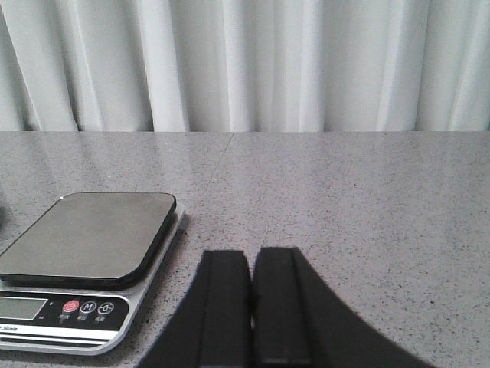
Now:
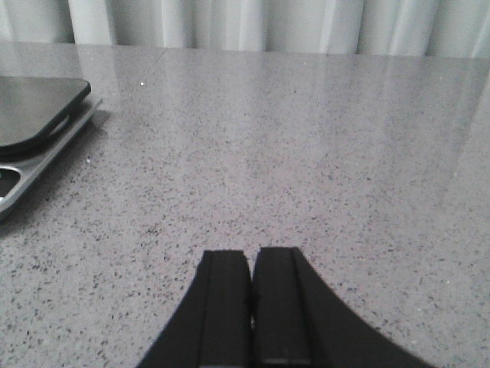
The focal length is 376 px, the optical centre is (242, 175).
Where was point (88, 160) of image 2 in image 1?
[176, 275]
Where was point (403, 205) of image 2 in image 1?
[466, 335]
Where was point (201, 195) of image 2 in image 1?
hidden
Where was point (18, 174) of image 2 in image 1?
[127, 303]
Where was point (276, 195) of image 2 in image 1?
hidden
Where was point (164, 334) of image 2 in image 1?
on the gripper
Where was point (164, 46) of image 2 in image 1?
[230, 130]
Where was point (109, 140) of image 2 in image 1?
[191, 251]
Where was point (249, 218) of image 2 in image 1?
hidden
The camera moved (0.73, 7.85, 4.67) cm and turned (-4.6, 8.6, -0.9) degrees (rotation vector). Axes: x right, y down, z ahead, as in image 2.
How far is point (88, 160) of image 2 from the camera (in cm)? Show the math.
Match in image 1: (176, 275)
Lens distortion: small
With the camera's turn undone = (176, 275) rotated by (4.6, -8.6, 0.9) degrees = (116, 245)
Parallax in y = 245 - 160 = 85 px
Pixels from centre = 245 - 175 = 70 px
Depth = (focal length * move down - pixels from centre * move ahead) / parallax = (376 * 7.85 - 70 * 4.67) / 85 = (2951.6 - 326.9) / 85 = 2624.7 / 85 = 30.9 cm
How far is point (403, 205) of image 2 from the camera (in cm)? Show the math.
Match in image 1: (466, 335)
Lens distortion: small
With the camera's turn undone = (466, 335) rotated by (4.6, -8.6, 0.9) degrees = (388, 293)
Parallax in y = 293 - 205 = 88 px
Pixels from centre = 293 - 175 = 118 px
Depth = (focal length * move down - pixels from centre * move ahead) / parallax = (376 * 7.85 - 118 * 4.67) / 88 = (2951.6 - 551.06) / 88 = 2400.54 / 88 = 27.3 cm
